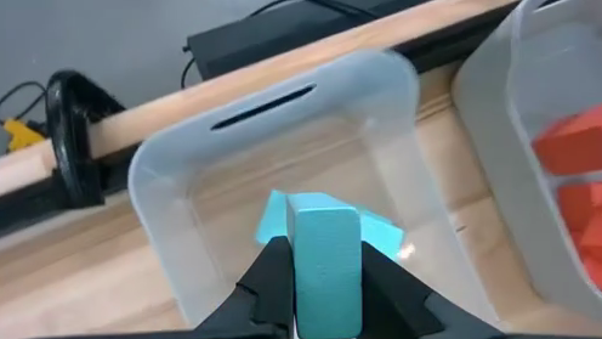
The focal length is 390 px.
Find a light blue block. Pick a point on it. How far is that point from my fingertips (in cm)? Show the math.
Where the fingertips would meet: pixel (336, 262), depth ≈ 11.0 cm
Light blue block: pixel (323, 220), depth ≈ 9.0 cm
Forward = object depth − fingertip depth = 9.0 − 11.0 = -2.0 cm
Right of the fingertips ≈ -0.5 cm
Down from the fingertips ≈ -1.3 cm
Total distance = √(forward² + right² + down²) = √((-2.0)² + (-0.5)² + (-1.3)²) = 2.4 cm
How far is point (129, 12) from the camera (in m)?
1.117
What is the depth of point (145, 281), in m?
0.240
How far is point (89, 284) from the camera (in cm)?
23.8
